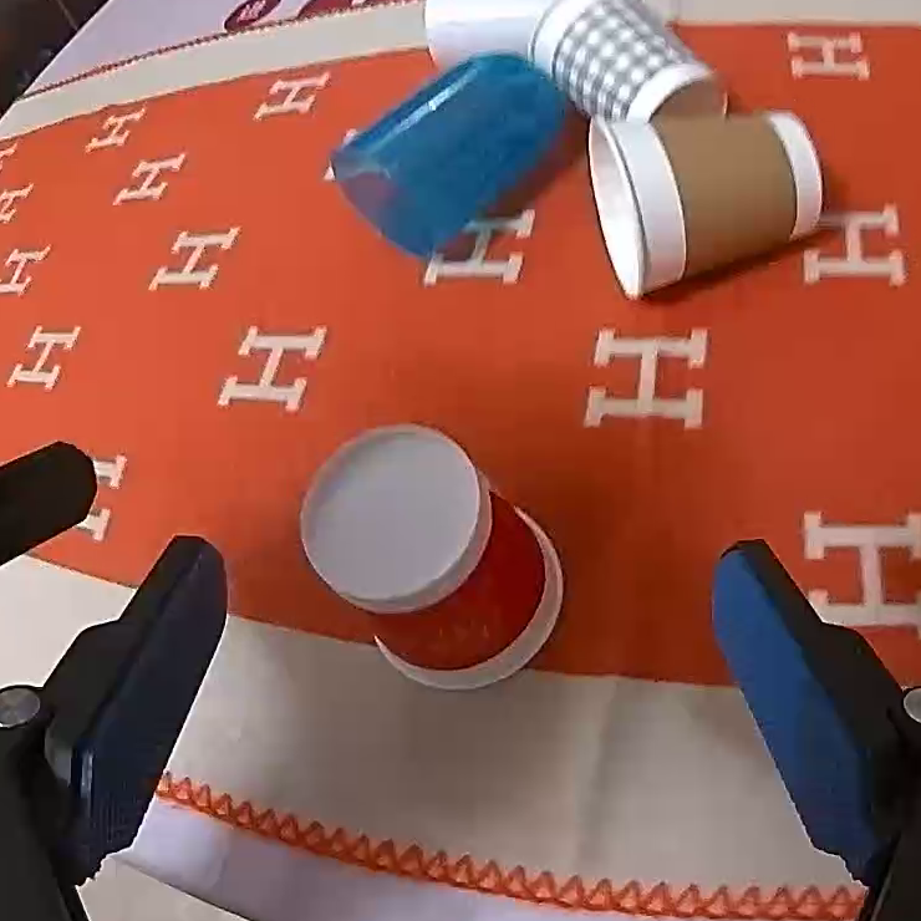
1. Suppose a depth sensor read the blue cup at (438, 163) as exactly as far away as the red cup at (452, 573), and the reading for the red cup at (452, 573) was accurate. Was the reading for the blue cup at (438, 163) too low or too high?
Too low
2. In image coordinates where y increases downward, which object has the smaller y value: the red cup at (452, 573) or the blue cup at (438, 163)?
The blue cup
